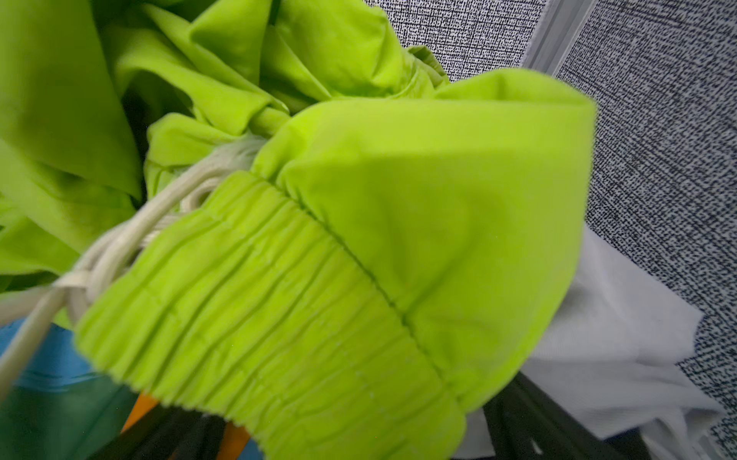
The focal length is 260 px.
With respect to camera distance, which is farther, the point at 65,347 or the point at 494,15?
the point at 494,15

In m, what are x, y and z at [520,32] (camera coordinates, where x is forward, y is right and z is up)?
(0.368, 0.233, 0.252)

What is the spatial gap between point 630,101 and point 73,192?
440 millimetres

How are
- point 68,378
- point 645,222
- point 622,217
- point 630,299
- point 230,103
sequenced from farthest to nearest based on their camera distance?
1. point 622,217
2. point 645,222
3. point 68,378
4. point 630,299
5. point 230,103

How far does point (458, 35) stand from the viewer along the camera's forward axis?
1.214 feet

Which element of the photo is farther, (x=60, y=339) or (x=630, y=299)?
(x=60, y=339)

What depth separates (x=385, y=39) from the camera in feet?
0.33

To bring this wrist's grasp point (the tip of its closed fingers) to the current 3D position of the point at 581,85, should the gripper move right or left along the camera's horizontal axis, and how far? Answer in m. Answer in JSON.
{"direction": "right", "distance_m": 0.288}

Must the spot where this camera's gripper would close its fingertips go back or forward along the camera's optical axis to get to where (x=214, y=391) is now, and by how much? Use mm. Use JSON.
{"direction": "back", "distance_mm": 46}

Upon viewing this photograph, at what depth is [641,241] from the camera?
0.26m

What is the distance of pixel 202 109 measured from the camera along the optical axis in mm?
79

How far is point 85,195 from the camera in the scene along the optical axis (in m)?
0.08

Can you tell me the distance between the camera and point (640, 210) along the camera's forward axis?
264 millimetres

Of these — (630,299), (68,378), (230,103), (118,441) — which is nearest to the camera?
(118,441)

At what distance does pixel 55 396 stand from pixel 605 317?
0.973 feet

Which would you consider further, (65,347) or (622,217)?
(622,217)

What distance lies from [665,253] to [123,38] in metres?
0.41

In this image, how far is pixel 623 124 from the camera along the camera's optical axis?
0.28m

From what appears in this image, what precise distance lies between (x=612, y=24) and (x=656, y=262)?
0.25 m

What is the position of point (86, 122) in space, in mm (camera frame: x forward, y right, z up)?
(76, -80, 27)

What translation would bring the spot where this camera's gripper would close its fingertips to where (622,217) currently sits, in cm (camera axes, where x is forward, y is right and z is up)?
(18.6, 28.9, 5.4)

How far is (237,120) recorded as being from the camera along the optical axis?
7.7 cm

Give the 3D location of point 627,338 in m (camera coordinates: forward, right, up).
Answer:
(0.119, 0.124, -0.051)

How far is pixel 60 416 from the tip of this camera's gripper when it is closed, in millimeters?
178

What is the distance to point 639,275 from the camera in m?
0.15

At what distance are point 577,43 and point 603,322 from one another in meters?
0.38

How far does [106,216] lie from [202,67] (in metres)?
0.06
